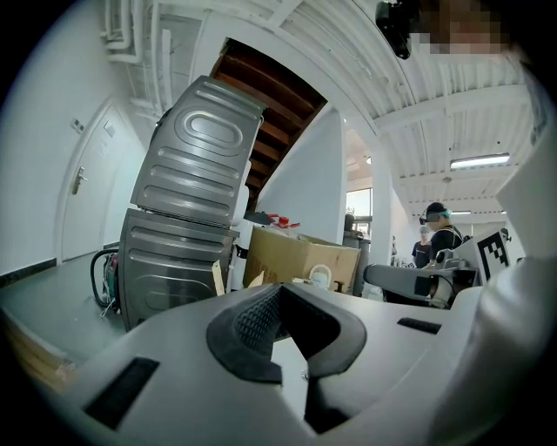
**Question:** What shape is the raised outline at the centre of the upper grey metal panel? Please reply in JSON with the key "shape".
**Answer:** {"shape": "oval"}

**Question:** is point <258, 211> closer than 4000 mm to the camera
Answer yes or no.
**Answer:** yes

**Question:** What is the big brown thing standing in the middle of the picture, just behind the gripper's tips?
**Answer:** It is an open cardboard box.

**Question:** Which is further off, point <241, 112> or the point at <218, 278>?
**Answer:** point <241, 112>

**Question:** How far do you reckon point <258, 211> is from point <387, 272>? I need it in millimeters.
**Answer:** 2455

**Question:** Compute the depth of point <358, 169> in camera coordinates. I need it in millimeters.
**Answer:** 3851

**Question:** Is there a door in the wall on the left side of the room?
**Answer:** Yes, there is a white door with a handle on the left.

